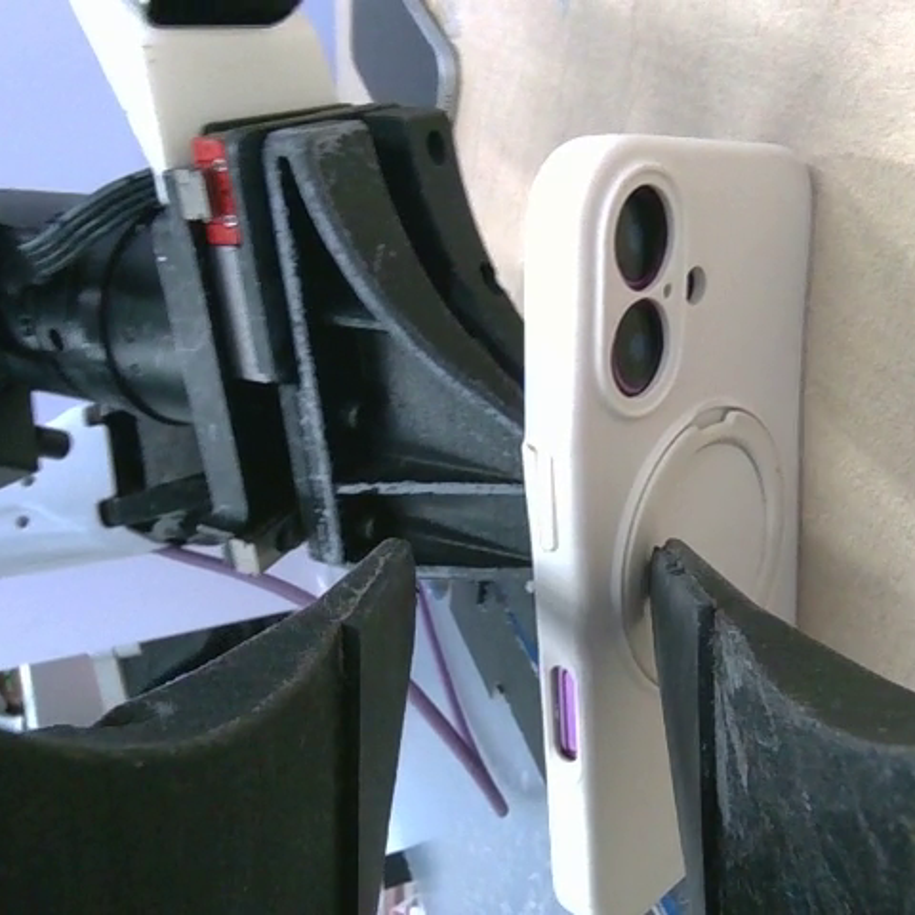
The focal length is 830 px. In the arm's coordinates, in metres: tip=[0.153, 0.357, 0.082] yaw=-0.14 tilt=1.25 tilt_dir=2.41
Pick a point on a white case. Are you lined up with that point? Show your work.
White case: pixel (664, 466)
Going straight down, the gripper lands at: (759, 516)
Gap right in the image ≈ 0.009 m (measured in the arm's xy plane; from this camera angle, the point appears left of the landing spot)
Gap up in the image ≈ 0.017 m
Image right, in the arm's axes = (cos(yaw), sin(yaw)) = (cos(-0.14), sin(-0.14)) = (0.990, -0.140)
Image up, in the arm's axes = (-sin(yaw), cos(yaw)) = (0.140, 0.990)
Move = gap right × image right + gap up × image up = 0.009 × (0.990, -0.140) + 0.017 × (0.140, 0.990) = (0.011, 0.016) m
Goal = tip + move = (0.153, 0.357) + (0.011, 0.016) = (0.164, 0.373) m
Length of the move = √(0.011² + 0.016²) = 0.019 m
Lined up (within 0.02 m)? 0.019 < 0.02, so yes
